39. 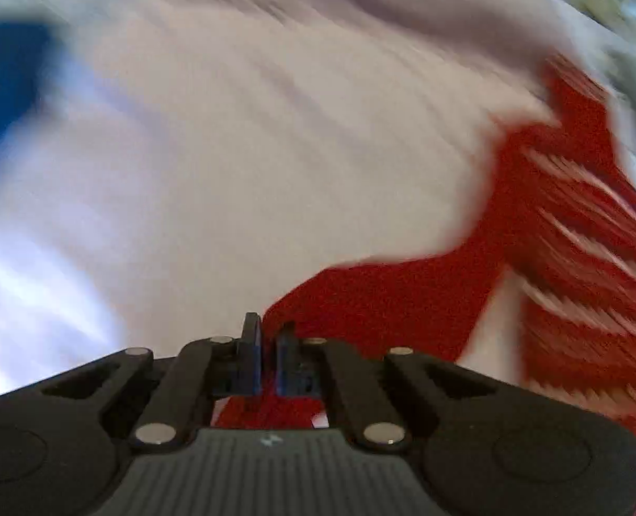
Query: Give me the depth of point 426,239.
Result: around 11.9 inches
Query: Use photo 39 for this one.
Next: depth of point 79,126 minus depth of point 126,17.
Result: around -2.3 inches
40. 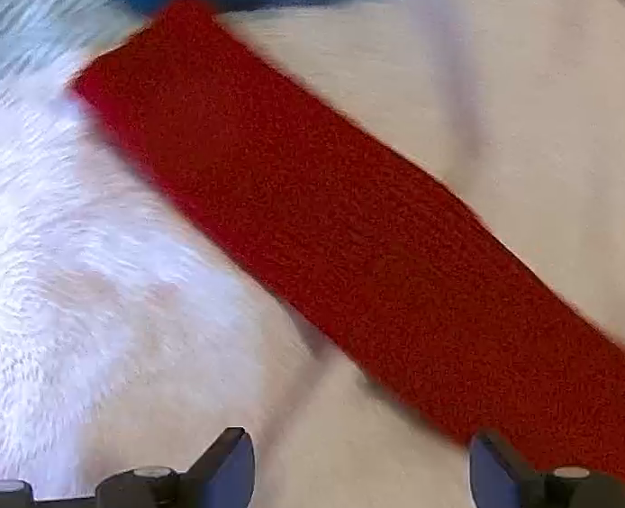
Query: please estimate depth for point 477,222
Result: around 12.4 inches
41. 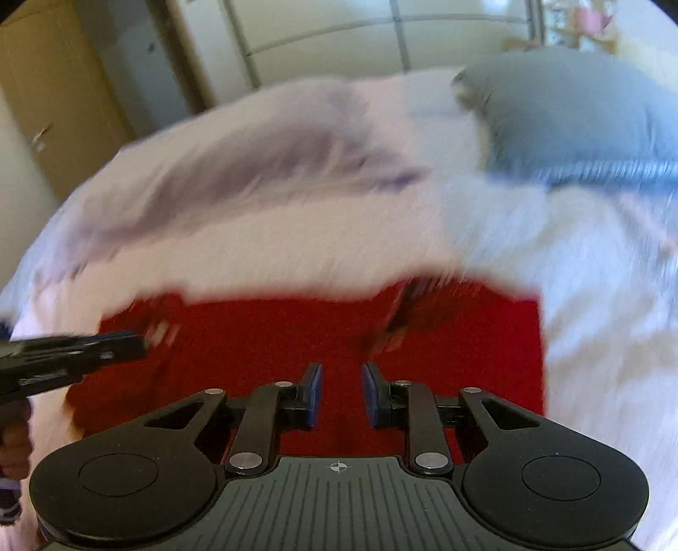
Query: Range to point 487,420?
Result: around 2.7 inches
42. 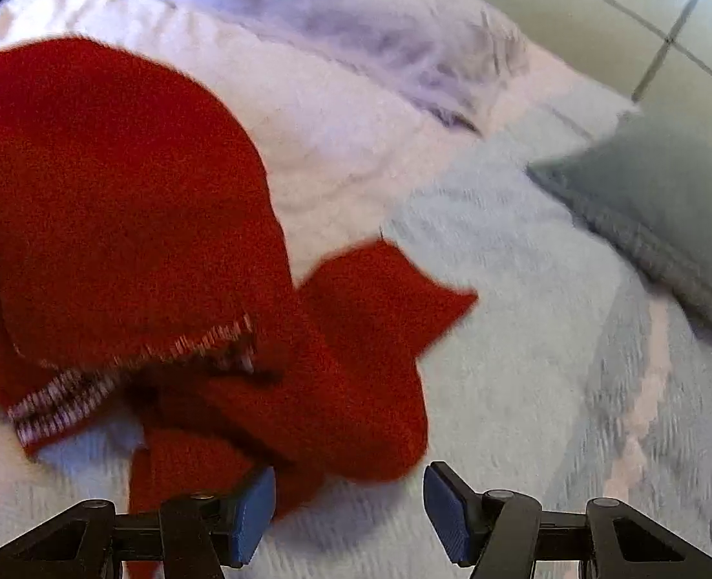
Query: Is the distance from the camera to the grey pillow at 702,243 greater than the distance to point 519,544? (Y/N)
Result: Y
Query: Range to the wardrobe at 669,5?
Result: around 52.6 inches
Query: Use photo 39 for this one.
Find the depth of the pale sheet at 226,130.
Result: around 11.7 inches
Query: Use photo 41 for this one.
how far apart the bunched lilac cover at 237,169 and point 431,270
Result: around 12.8 inches
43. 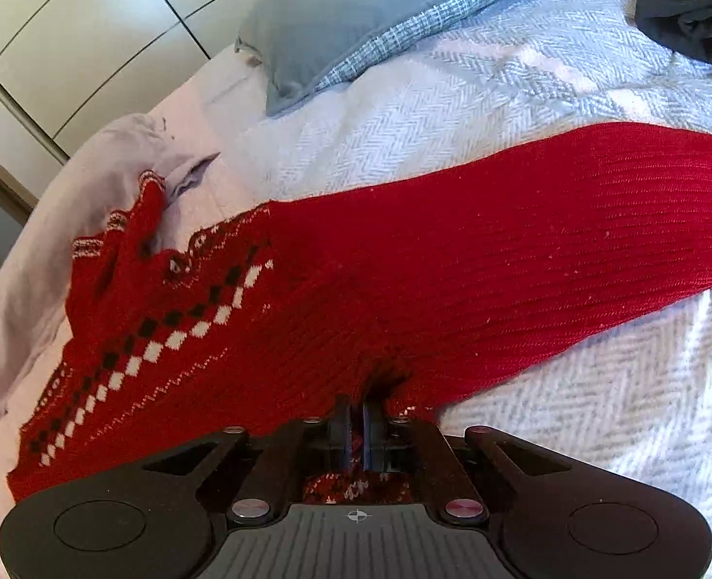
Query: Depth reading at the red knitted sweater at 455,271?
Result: around 5.7 inches
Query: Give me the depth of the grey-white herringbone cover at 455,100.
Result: around 8.6 inches
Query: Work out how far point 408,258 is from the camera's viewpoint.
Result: around 6.3 inches
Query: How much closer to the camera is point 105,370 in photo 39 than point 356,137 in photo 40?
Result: 8.7 inches
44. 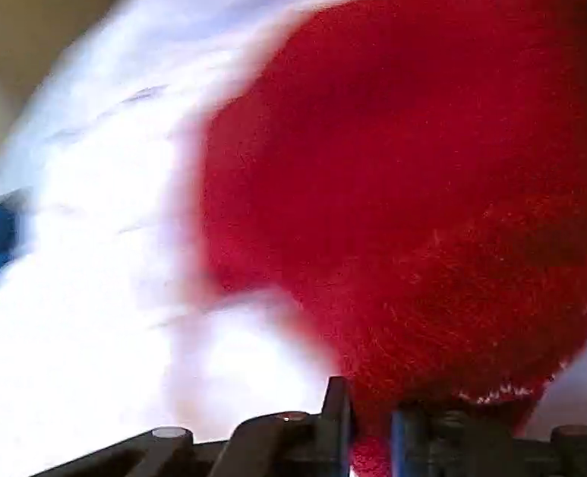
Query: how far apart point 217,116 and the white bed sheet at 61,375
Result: around 8.5 inches
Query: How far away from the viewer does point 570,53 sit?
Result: around 5.9 inches
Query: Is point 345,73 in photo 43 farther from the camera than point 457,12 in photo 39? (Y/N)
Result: N
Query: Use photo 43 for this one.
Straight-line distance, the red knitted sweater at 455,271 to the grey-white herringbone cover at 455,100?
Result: around 5.8 inches
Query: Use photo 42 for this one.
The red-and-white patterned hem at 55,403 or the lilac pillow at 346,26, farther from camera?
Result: the lilac pillow
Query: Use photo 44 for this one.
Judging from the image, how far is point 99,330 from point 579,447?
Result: around 14.0 inches
